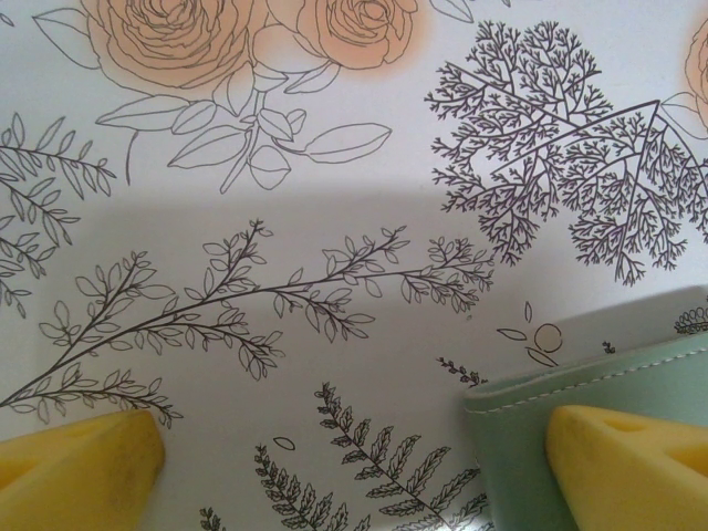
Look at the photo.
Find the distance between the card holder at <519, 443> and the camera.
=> about 9.4 centimetres
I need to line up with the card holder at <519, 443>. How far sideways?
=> 3.4 centimetres right
